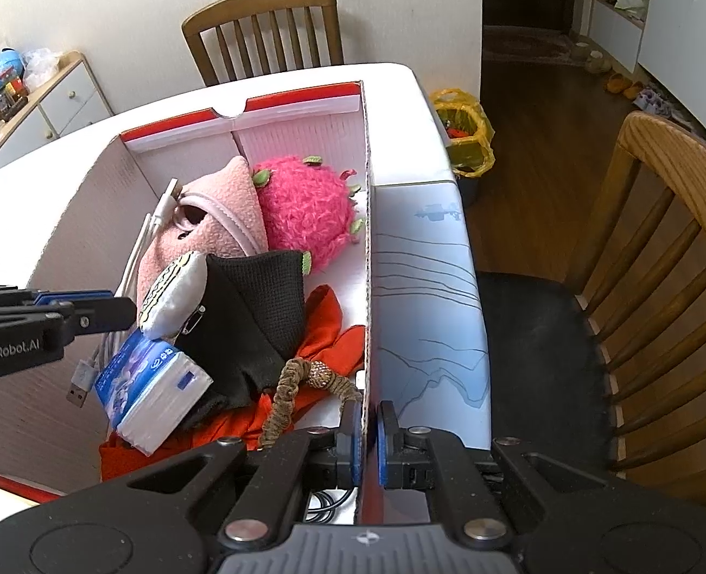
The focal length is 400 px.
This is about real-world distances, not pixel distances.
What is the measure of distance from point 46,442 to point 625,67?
284.4 cm

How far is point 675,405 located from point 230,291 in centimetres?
51.8

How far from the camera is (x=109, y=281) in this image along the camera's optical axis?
0.28 meters

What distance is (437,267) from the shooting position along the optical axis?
0.29 m

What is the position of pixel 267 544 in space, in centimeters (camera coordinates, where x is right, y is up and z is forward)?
(-1.3, -3.7, 5.0)

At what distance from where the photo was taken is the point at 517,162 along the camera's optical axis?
4.724ft

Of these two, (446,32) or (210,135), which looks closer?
(210,135)

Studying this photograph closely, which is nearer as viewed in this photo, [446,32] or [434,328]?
[434,328]

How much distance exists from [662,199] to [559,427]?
1.137 ft

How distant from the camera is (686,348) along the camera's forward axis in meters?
0.37

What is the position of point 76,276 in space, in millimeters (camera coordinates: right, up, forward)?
(-198, 11, 242)

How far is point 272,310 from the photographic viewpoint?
0.768 feet

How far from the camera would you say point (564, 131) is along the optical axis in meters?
1.55

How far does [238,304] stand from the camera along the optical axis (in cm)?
22.3

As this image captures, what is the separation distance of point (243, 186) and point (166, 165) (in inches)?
5.22

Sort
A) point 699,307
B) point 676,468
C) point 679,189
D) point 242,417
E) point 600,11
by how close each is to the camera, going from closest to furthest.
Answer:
point 242,417
point 679,189
point 676,468
point 699,307
point 600,11

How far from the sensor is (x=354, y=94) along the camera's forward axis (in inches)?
10.66
